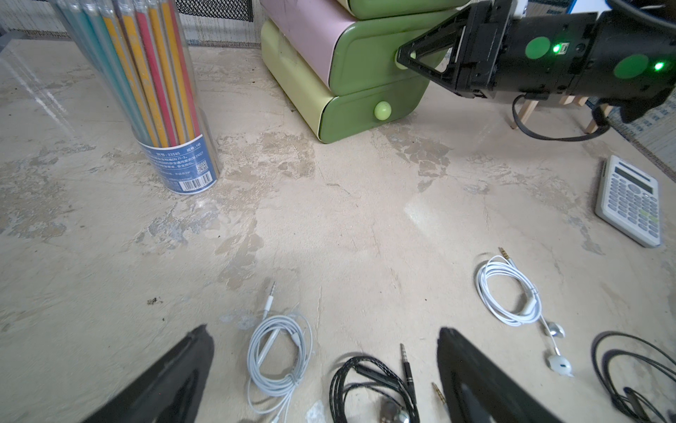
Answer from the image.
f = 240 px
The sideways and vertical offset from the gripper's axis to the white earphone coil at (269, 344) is 2 inches to the left and 4 inches down.
